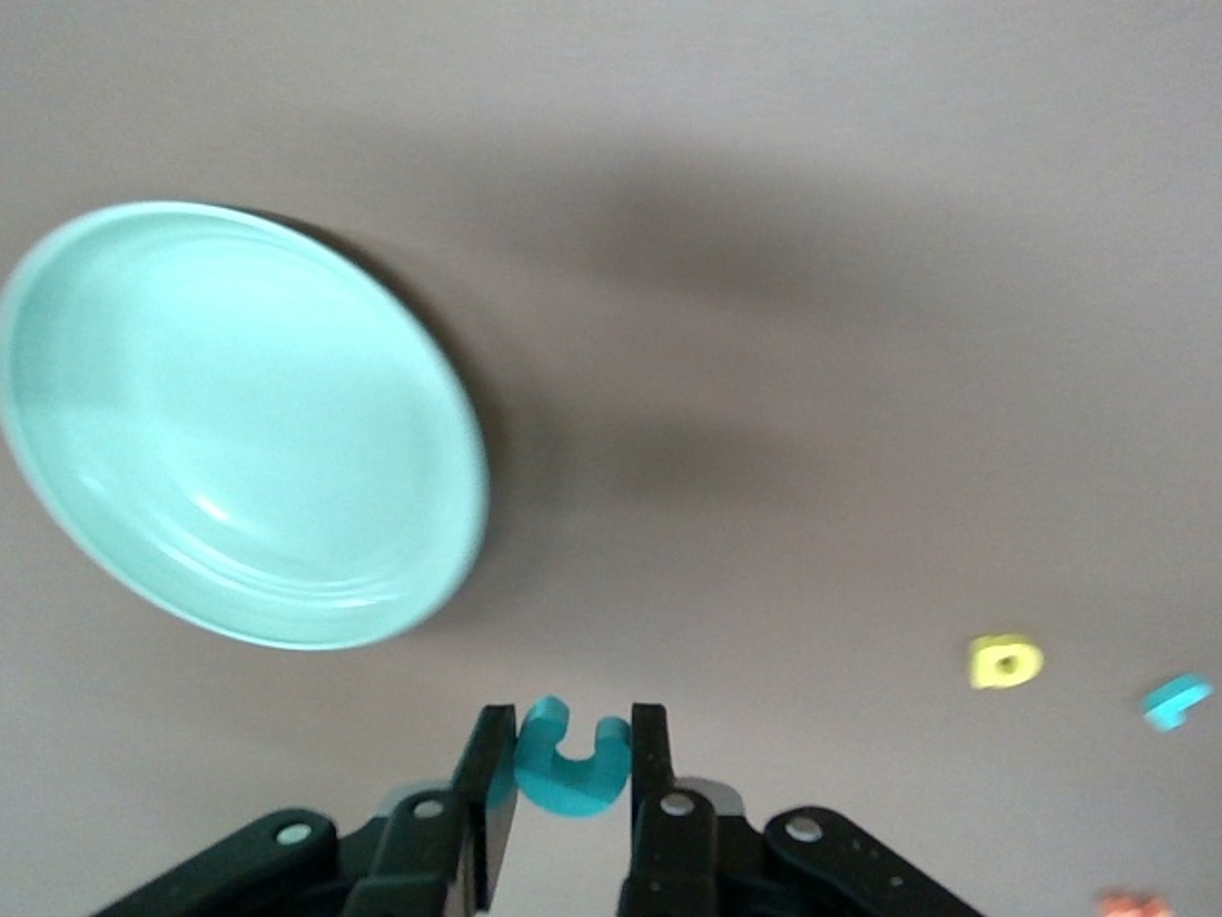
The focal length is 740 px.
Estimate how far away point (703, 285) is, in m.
0.271
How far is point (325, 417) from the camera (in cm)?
31.0
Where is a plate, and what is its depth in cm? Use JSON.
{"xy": [235, 419], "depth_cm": 31.6}
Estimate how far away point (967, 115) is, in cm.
23.6
